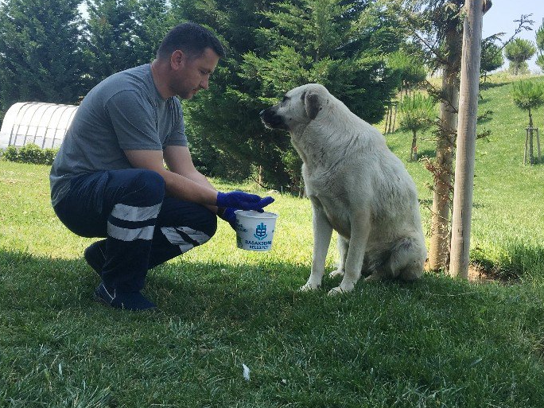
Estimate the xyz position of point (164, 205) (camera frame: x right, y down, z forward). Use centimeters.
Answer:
(-76, 1, 347)

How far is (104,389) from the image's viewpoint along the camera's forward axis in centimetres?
222

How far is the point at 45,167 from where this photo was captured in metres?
17.5

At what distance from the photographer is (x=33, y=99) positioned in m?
25.8

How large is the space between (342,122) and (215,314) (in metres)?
1.70

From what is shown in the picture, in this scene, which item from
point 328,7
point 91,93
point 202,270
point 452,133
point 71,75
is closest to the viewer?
point 91,93

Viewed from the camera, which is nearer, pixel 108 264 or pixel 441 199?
pixel 108 264

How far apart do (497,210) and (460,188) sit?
718cm

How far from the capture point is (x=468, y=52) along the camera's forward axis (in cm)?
494

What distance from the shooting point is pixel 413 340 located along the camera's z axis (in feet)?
9.29

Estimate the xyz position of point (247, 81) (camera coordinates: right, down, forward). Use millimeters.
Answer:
(-586, -2931, 11760)

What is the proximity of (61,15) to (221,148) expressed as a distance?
19.4 m

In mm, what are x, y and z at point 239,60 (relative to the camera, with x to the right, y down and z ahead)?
(-805, -3559, 12180)

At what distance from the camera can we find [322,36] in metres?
10.5

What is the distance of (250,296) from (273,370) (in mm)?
1086

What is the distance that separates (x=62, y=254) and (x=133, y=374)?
10.2 ft

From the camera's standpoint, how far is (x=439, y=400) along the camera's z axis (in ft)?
7.72

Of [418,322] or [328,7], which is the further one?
[328,7]

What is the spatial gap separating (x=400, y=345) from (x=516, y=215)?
891 centimetres

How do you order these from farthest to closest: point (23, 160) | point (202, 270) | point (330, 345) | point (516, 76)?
point (516, 76) > point (23, 160) > point (202, 270) > point (330, 345)

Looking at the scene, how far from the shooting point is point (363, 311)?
3205 mm

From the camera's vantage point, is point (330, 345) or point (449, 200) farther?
point (449, 200)

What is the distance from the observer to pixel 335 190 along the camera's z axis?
3704 mm
